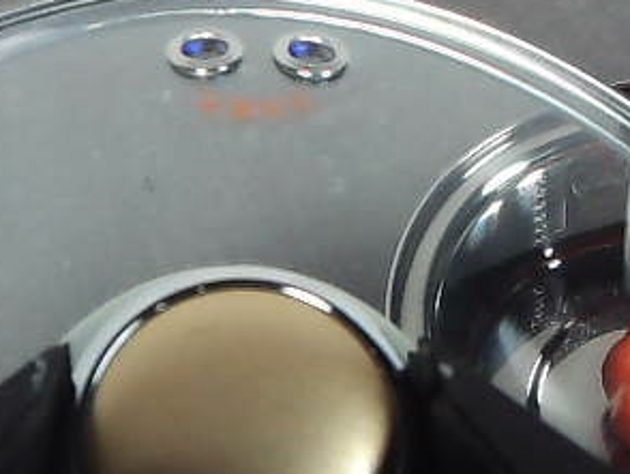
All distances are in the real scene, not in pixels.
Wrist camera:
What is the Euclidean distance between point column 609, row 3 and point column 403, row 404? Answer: 24.5in
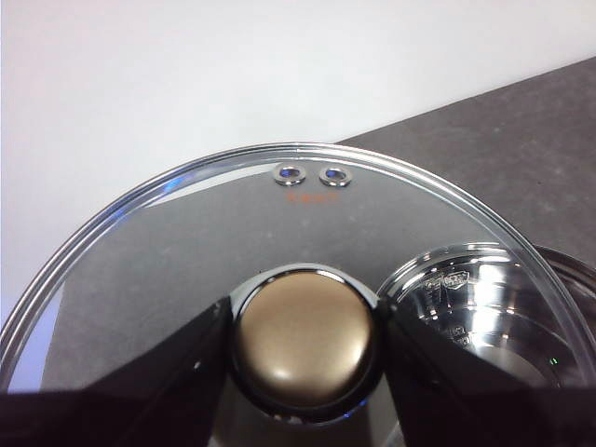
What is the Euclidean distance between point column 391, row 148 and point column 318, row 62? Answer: 8.6in
